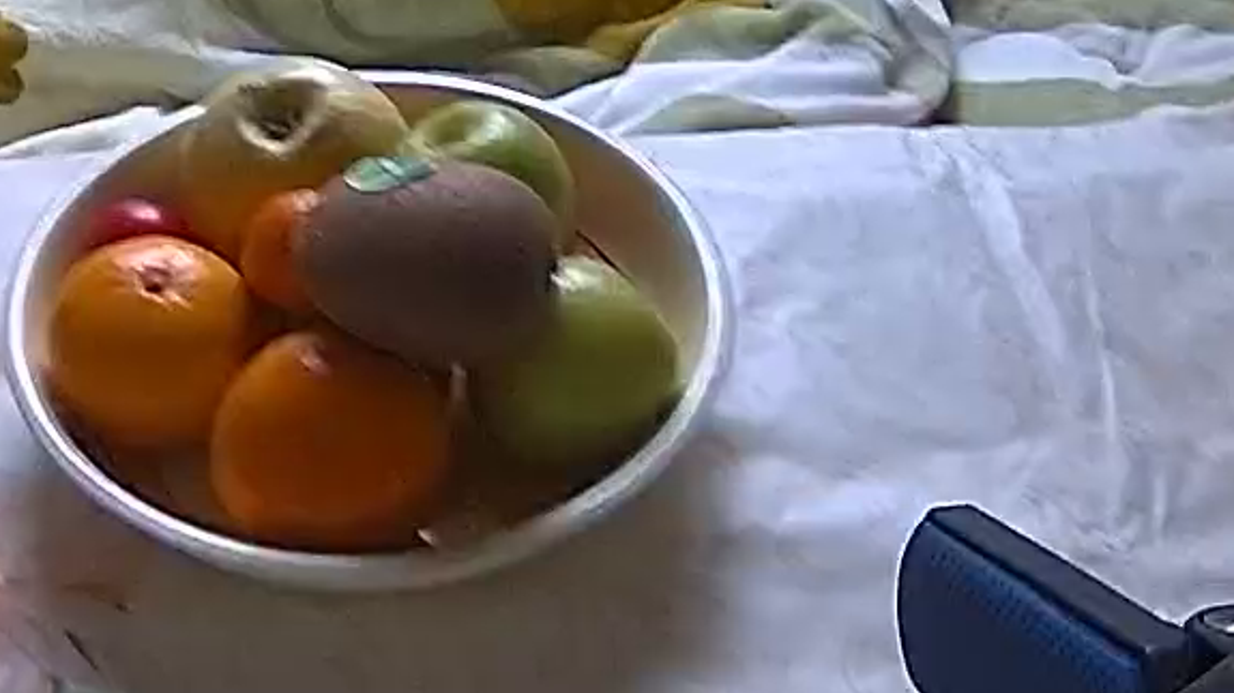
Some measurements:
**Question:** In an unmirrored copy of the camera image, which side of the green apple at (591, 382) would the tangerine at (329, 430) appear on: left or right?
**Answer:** left

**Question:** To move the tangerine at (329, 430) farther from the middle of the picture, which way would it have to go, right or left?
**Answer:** left

